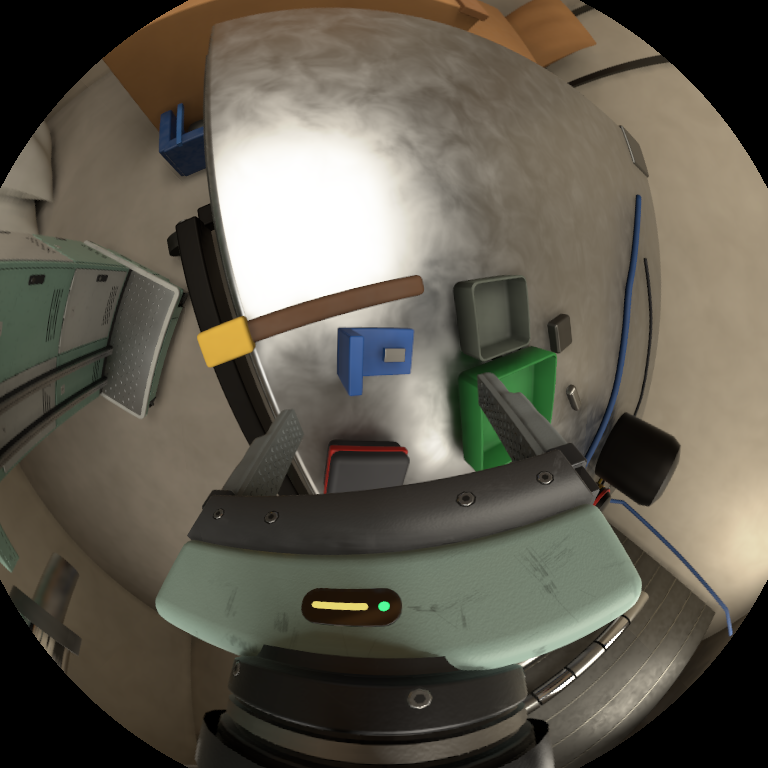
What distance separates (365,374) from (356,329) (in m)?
0.048

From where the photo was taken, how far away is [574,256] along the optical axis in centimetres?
33.2

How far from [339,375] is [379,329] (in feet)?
0.199

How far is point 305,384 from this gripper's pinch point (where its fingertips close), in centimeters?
13.7

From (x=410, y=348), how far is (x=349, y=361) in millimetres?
92

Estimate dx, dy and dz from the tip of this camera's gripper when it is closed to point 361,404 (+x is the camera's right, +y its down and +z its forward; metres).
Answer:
(-0.026, 0.009, 0.137)

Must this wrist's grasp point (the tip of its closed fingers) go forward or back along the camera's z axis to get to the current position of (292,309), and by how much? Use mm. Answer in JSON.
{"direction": "forward", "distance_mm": 67}

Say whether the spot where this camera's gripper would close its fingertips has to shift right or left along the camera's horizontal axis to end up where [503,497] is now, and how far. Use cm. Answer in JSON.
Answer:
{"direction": "right", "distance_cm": 2.7}

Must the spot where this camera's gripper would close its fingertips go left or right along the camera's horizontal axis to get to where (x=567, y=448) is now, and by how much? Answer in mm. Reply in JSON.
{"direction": "right", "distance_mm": 61}

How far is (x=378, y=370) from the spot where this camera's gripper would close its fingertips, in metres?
0.121

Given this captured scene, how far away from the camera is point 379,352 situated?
26.4 centimetres

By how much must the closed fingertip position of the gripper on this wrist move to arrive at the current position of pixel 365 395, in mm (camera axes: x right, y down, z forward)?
(-21, -1, 135)

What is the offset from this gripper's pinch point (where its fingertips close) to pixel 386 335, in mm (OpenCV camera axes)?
(2, -63, 108)

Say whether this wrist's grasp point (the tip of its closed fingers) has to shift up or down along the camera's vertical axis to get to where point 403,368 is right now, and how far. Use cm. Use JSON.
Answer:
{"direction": "up", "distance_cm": 3.0}

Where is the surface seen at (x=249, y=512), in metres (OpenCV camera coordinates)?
(-0.039, 0.037, 0.061)

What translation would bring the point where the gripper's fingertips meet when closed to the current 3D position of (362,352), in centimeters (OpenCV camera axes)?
(-1.8, -3.8, 5.1)

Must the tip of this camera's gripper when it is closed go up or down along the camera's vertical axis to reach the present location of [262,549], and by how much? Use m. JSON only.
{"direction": "down", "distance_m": 0.027}

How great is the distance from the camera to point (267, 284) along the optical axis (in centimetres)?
21.7

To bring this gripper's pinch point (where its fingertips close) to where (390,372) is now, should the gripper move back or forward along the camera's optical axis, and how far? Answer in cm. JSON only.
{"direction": "forward", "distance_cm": 12.3}

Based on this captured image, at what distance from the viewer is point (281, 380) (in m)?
0.251
